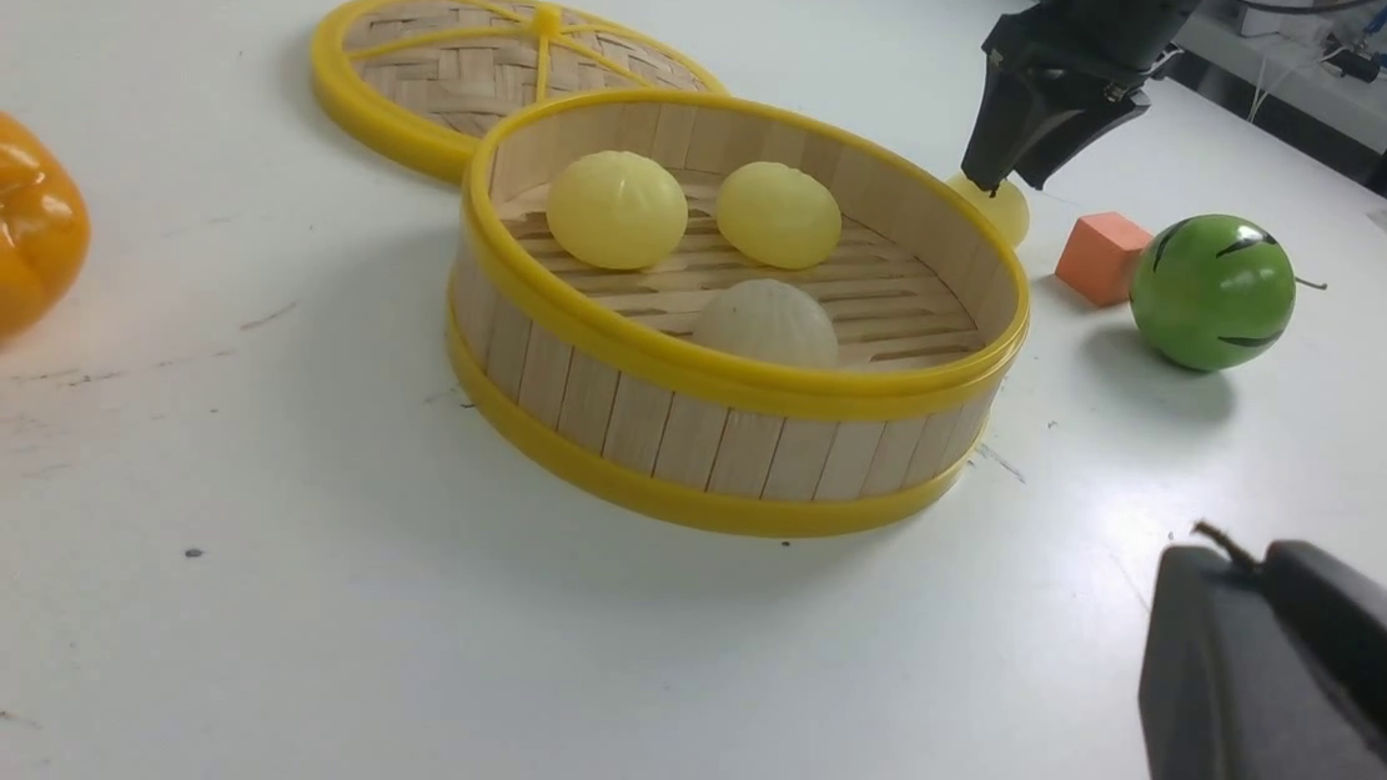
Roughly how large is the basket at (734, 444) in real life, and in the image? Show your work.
Real size ≈ 19.7 cm
Edge pixels: (458, 250), (999, 381)
Size in pixels = √((999 - 458)² + (381 - 250)²) = 557 px
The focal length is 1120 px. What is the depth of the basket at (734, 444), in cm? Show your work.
Distance from the camera = focal length × real size / size in pixels = 1120 × 19.7 / 557 = 39.6 cm
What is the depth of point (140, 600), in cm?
30.2
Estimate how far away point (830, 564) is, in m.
0.384
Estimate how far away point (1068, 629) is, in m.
0.391
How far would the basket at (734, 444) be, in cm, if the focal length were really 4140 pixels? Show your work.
Distance from the camera = focal length × real size / size in pixels = 4140 × 19.7 / 557 = 146.4 cm
